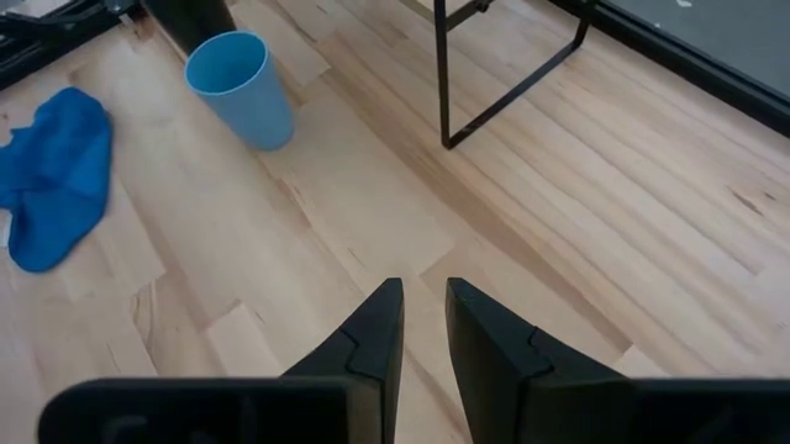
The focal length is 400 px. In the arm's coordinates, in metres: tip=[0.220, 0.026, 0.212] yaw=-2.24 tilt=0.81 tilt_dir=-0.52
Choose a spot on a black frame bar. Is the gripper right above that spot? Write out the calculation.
Black frame bar: at (446, 22)
Spot straight below the gripper: (450, 373)
Offset right in the picture ~ 0.012 m
Offset up in the picture ~ 0.220 m
Picture right, in the arm's axes = (cos(yaw), sin(yaw)) = (cos(-2.24), sin(-2.24)) = (-0.620, -0.784)
Picture up, in the arm's axes = (-sin(yaw), cos(yaw)) = (0.784, -0.620)
Move = offset right * picture right + offset up * picture up = 0.012 * (-0.620, -0.784) + 0.220 * (0.784, -0.620) = (0.165, -0.146) m
New position = tip + move = (0.220, 0.026) + (0.165, -0.146) = (0.385, -0.120) m
Distance to move = sqrt(0.165**2 + (-0.146)**2) = 0.220 m
Lined up (within 0.02 m)? 0.220 >= 0.02, so no
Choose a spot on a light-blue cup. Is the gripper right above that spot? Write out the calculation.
Light-blue cup: at (228, 72)
Spot straight below the gripper: (450, 373)
Offset right in the picture ~ -0.204 m
Offset up in the picture ~ 0.281 m
Picture right, in the arm's axes = (cos(yaw), sin(yaw)) = (cos(-2.24), sin(-2.24)) = (-0.620, -0.784)
Picture up, in the arm's axes = (-sin(yaw), cos(yaw)) = (0.784, -0.620)
Move = offset right * picture right + offset up * picture up = -0.204 * (-0.620, -0.784) + 0.281 * (0.784, -0.620) = (0.347, -0.014) m
New position = tip + move = (0.220, 0.026) + (0.347, -0.014) = (0.567, 0.012) m
Distance to move = sqrt(0.347**2 + (-0.014)**2) = 0.347 m
Lined up (within 0.02 m)? 0.347 >= 0.02, so no
